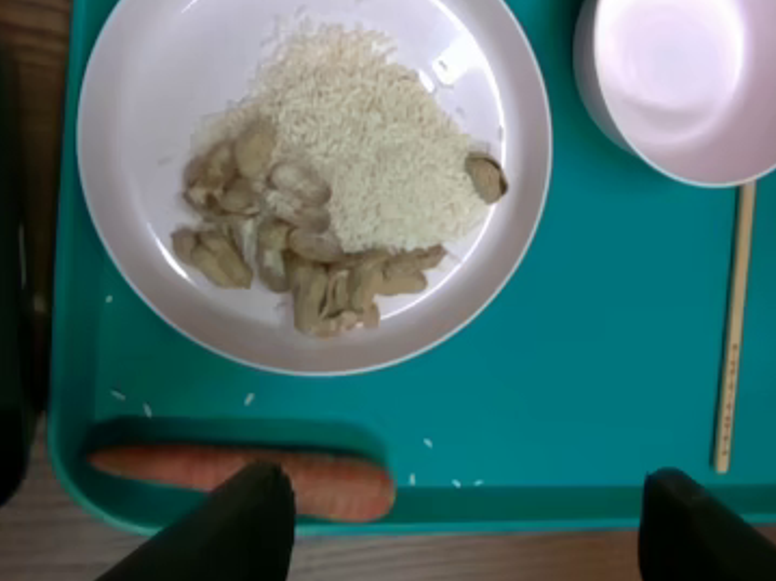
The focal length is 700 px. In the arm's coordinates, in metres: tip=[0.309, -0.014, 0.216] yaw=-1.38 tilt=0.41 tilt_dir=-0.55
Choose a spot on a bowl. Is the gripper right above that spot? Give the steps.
Bowl: pixel (710, 31)
Spot straight below the gripper: (324, 256)
Gap right in the picture: about 0.185 m
Gap up in the picture: about 0.101 m
Picture right, in the arm's axes = (cos(yaw), sin(yaw)) = (cos(-1.38), sin(-1.38)) = (0.190, -0.982)
Picture up, in the arm's axes = (-sin(yaw), cos(yaw)) = (0.982, 0.190)
Move = gap right * picture right + gap up * picture up = 0.185 * (0.190, -0.982) + 0.101 * (0.982, 0.190) = (0.134, -0.162) m
Target = tip + move = (0.309, -0.014) + (0.134, -0.162) = (0.443, -0.176) m
Distance to move = sqrt(0.134^2 + (-0.162)^2) = 0.210 m
Lined up (within 0.02 m)? 0.210 >= 0.02, so no
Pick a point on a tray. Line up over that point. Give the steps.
Tray: pixel (526, 420)
Spot straight below the gripper: (324, 256)
Gap right in the picture: about 0.098 m
Gap up in the picture: about -0.089 m
Picture right, in the arm's axes = (cos(yaw), sin(yaw)) = (cos(-1.38), sin(-1.38)) = (0.190, -0.982)
Picture up, in the arm's axes = (-sin(yaw), cos(yaw)) = (0.982, 0.190)
Move = gap right * picture right + gap up * picture up = 0.098 * (0.190, -0.982) + (-0.089) * (0.982, 0.190) = (-0.069, -0.113) m
Target = tip + move = (0.309, -0.014) + (-0.069, -0.113) = (0.240, -0.127) m
Distance to move = sqrt((-0.069)^2 + (-0.113)^2) = 0.132 m
Lined up already (within 0.02 m)? 0.132 >= 0.02, so no
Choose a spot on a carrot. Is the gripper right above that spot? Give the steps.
Carrot: pixel (344, 487)
Spot straight below the gripper: (324, 256)
Gap right in the picture: about 0.006 m
Gap up in the picture: about -0.101 m
Picture right, in the arm's axes = (cos(yaw), sin(yaw)) = (cos(-1.38), sin(-1.38)) = (0.190, -0.982)
Picture up, in the arm's axes = (-sin(yaw), cos(yaw)) = (0.982, 0.190)
Move = gap right * picture right + gap up * picture up = 0.006 * (0.190, -0.982) + (-0.101) * (0.982, 0.190) = (-0.098, -0.025) m
Target = tip + move = (0.309, -0.014) + (-0.098, -0.025) = (0.211, -0.039) m
Distance to move = sqrt((-0.098)^2 + (-0.025)^2) = 0.101 m
Lined up (within 0.02 m)? 0.101 >= 0.02, so no
